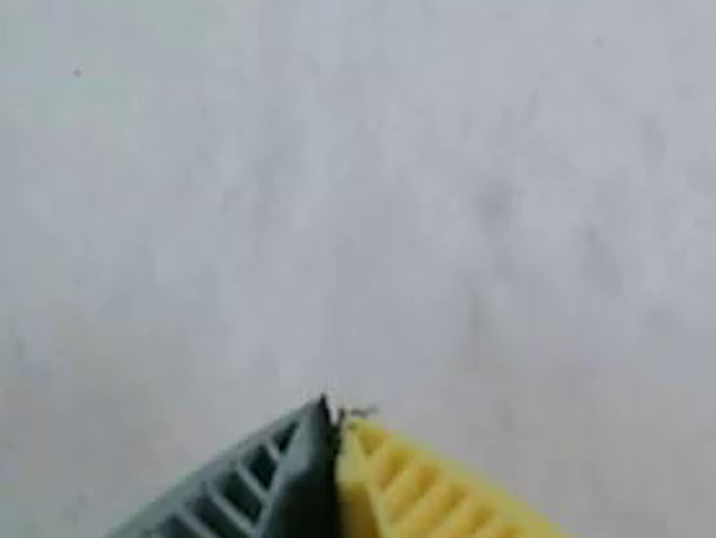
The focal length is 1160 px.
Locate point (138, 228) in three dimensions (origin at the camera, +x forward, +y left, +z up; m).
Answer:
(0.219, 0.041, 0.008)

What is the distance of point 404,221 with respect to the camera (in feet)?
0.700

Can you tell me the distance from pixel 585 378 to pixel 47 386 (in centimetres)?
9.3

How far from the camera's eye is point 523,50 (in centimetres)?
22.7

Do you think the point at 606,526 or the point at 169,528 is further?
the point at 606,526

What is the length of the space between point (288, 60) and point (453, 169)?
0.042 m

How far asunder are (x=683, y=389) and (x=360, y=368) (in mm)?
55

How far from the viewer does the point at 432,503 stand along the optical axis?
11.6cm

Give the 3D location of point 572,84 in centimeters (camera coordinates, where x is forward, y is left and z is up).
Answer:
(22.3, -4.2, 3.6)

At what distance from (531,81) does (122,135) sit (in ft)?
0.263

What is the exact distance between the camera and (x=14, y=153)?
22.9 centimetres

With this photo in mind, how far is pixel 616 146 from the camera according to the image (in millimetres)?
216

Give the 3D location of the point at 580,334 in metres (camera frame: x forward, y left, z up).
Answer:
(0.201, -0.039, -0.011)

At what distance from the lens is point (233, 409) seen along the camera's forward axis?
0.201m

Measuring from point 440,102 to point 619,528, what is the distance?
0.086m

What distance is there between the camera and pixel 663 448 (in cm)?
19.2

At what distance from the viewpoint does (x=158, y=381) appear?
20.5cm

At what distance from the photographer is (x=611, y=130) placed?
8.56 inches

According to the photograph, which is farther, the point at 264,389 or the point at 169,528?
the point at 264,389

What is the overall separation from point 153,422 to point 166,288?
0.082 ft
